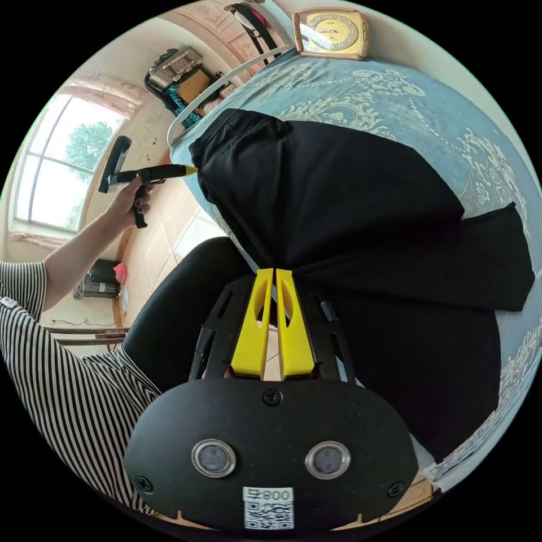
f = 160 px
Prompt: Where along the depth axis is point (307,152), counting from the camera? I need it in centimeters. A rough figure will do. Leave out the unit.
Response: 20

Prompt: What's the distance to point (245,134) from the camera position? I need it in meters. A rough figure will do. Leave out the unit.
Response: 0.25

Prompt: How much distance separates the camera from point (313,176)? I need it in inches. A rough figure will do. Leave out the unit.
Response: 8

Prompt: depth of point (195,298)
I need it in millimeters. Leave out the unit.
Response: 236

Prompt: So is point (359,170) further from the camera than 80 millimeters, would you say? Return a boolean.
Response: True

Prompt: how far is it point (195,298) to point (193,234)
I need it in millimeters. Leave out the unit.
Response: 1128

